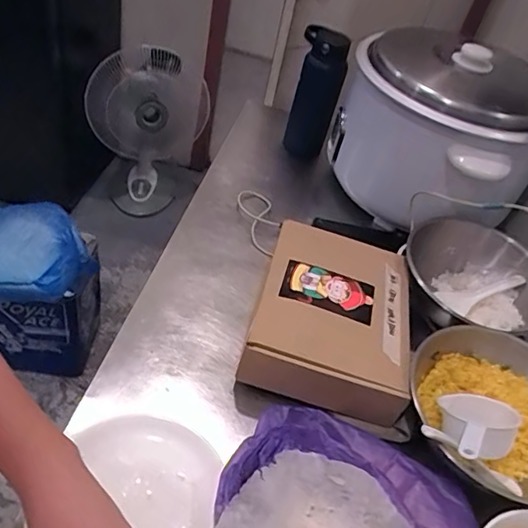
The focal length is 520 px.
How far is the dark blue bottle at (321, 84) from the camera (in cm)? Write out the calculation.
Edges: (330, 28), (303, 160)
Real size ≈ 26.3 cm
Size in pixels = √((330 − 303)² + (160 − 28)²) = 135 px
Depth = focal length × real size / size in pixels = 520 × 26.3 / 135 = 101.3 cm
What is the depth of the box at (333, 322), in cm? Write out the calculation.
Edges: (244, 344), (410, 397)
Real size ≈ 24.1 cm
Size in pixels = √((410 − 244)² + (397 − 344)²) = 174 px
Depth = focal length × real size / size in pixels = 520 × 24.1 / 174 = 72.0 cm
